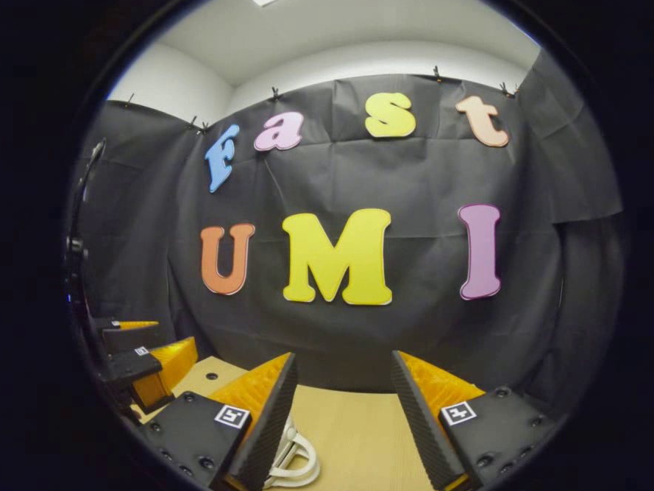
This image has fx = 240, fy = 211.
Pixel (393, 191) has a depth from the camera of 72 cm.
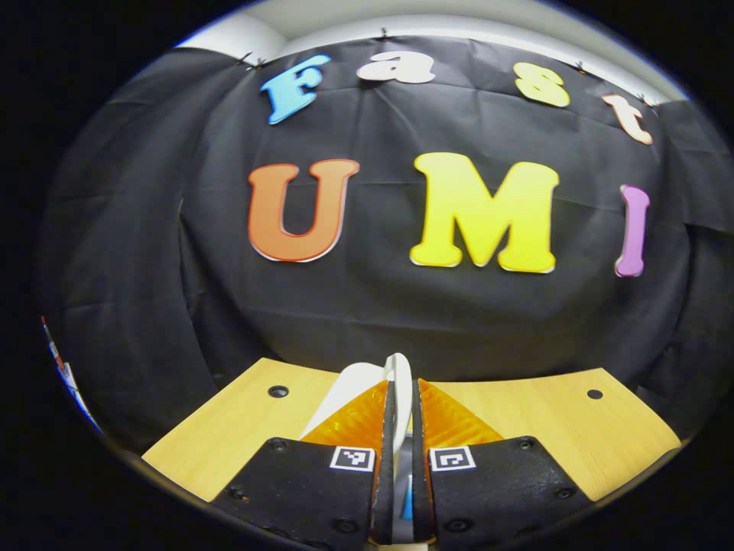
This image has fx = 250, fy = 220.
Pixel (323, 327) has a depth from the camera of 57 cm.
